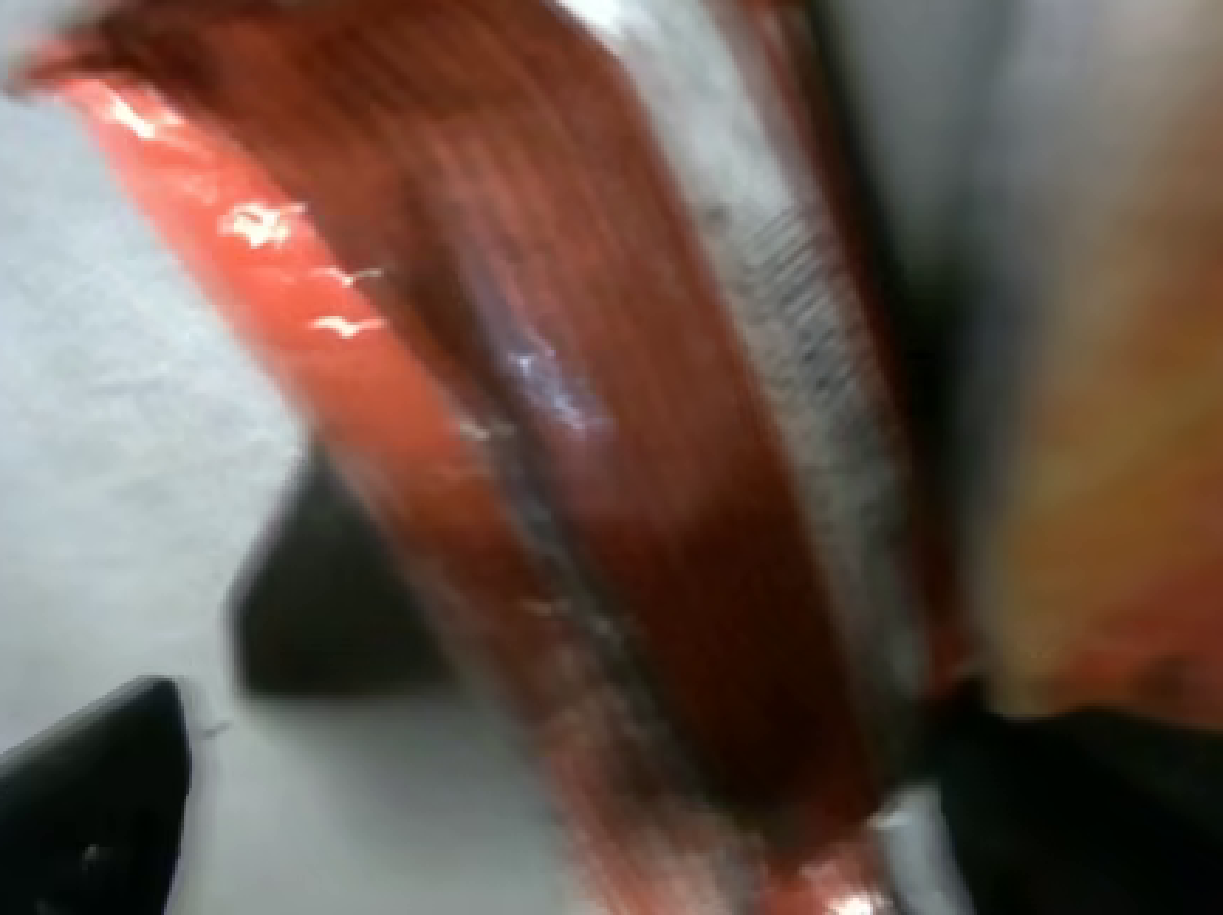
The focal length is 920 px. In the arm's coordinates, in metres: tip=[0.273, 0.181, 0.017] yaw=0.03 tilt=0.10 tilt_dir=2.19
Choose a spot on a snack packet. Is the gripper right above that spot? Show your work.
Snack packet: pixel (1218, 504)
Spot straight below the gripper: (548, 732)
Gap right in the image ≈ 0.050 m
Gap up in the image ≈ 0.036 m
Image right, in the arm's axes = (cos(yaw), sin(yaw)) = (cos(0.03), sin(0.03)) = (1.000, 0.030)
Image up, in the arm's axes = (-sin(yaw), cos(yaw)) = (-0.030, 1.000)
Move = gap right * image right + gap up * image up = 0.050 * (1.000, 0.030) + 0.036 * (-0.030, 1.000) = (0.049, 0.037) m
Target = tip + move = (0.273, 0.181) + (0.049, 0.037) = (0.322, 0.218) m
Length of the move = sqrt(0.049^2 + 0.037^2) = 0.061 m
Lined up (within 0.02 m)? 0.061 >= 0.02, so no
